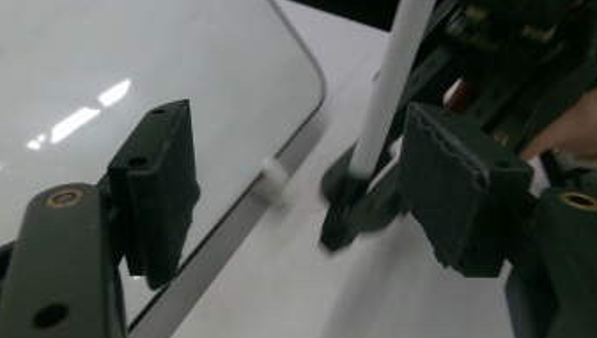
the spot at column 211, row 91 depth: 24.6 cm
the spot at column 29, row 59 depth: 17.7 cm
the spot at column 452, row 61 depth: 17.8 cm
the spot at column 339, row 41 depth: 46.3 cm
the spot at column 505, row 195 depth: 7.8 cm
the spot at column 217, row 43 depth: 25.9 cm
